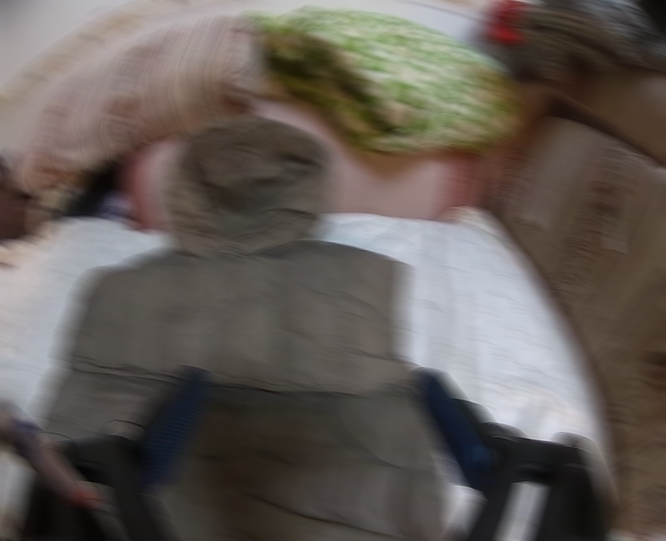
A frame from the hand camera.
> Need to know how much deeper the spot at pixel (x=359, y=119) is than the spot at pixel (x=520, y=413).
180 mm
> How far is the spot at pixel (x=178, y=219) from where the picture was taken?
412 mm
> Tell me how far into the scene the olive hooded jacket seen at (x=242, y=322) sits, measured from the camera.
292 mm
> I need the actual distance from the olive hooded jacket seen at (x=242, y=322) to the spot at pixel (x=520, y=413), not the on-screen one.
361 mm
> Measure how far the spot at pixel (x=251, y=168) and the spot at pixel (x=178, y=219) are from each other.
157 mm
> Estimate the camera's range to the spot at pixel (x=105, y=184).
549 mm
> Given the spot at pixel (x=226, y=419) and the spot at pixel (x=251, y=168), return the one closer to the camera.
the spot at pixel (x=226, y=419)
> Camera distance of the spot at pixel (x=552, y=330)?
370 mm
